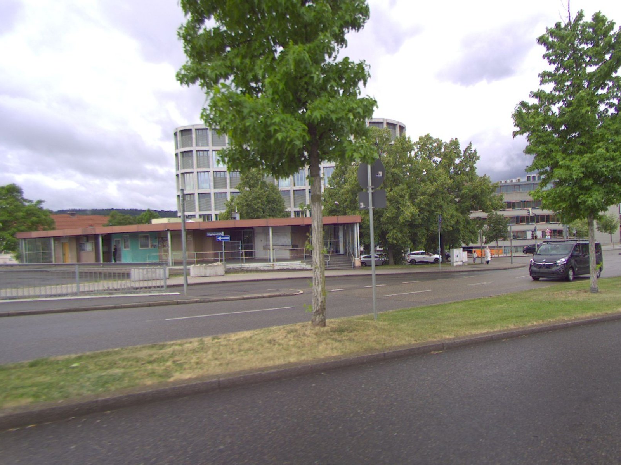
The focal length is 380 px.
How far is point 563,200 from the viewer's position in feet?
33.9

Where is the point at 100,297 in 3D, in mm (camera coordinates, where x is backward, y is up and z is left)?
(-11614, -1853, 6177)

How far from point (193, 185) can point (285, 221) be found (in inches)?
1767

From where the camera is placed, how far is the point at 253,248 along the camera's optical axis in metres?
31.6

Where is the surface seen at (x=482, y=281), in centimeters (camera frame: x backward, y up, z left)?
(-1714, -217, -790)

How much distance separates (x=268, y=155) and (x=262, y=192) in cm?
3309

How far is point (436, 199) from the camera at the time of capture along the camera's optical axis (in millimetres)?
28233

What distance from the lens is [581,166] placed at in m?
9.69

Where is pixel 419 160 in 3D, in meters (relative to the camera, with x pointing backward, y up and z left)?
(-30.49, 5.59, -8.86)

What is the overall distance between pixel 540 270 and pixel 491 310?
15.3 m

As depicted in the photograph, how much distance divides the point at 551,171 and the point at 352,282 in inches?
382

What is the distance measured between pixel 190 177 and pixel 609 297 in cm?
6683

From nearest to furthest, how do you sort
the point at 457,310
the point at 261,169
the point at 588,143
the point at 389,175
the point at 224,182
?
1. the point at 261,169
2. the point at 457,310
3. the point at 588,143
4. the point at 389,175
5. the point at 224,182

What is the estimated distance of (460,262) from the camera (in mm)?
30866

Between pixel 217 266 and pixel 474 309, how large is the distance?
17332 mm

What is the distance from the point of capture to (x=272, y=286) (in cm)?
1593

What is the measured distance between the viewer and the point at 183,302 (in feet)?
38.8

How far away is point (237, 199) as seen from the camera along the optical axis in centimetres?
3874

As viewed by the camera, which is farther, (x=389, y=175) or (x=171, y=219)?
(x=389, y=175)

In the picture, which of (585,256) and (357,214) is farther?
(357,214)

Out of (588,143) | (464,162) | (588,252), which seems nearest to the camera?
(588,143)

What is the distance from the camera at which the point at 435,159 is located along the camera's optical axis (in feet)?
118

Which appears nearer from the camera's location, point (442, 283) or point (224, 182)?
point (442, 283)
